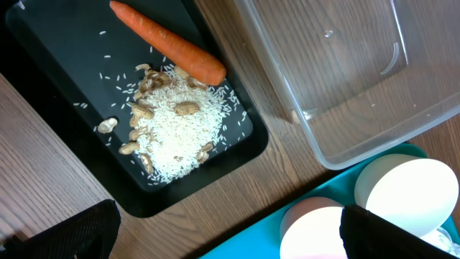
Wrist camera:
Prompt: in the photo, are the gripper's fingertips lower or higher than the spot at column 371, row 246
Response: Higher.

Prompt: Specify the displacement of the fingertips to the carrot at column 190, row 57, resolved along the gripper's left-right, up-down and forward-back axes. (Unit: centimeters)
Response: 4.0 centimeters left, then 3.4 centimeters up, then 17.3 centimeters forward.

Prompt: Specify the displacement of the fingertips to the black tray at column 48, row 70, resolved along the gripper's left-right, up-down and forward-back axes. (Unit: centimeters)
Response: 19.8 centimeters left, then 2.0 centimeters up, then 18.3 centimeters forward.

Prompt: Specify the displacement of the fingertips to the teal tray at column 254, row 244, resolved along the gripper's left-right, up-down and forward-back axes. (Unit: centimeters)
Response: 3.6 centimeters right, then 23.1 centimeters down, then 16.4 centimeters forward.

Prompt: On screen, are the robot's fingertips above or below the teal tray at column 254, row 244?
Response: Above.

